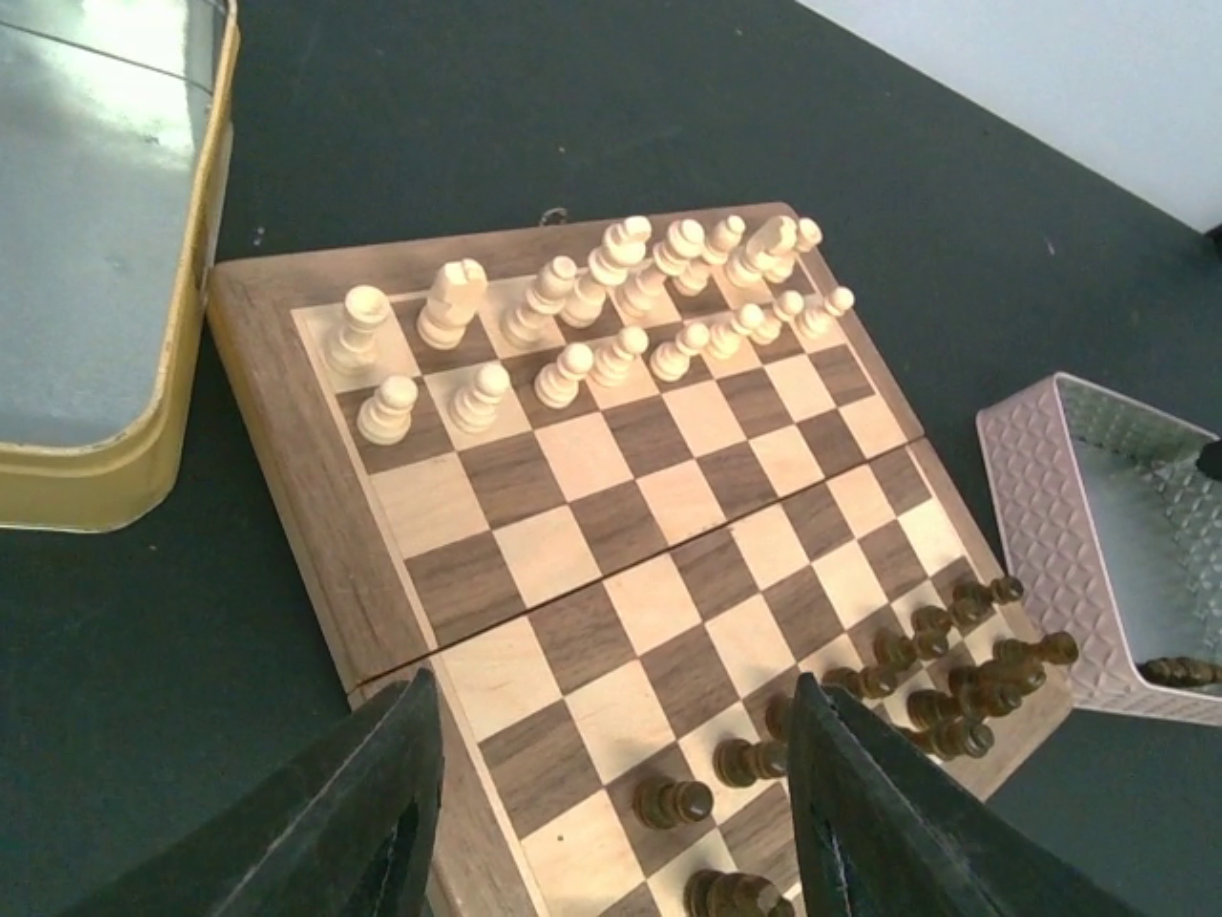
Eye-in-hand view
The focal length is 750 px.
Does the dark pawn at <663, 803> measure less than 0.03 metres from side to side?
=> Yep.
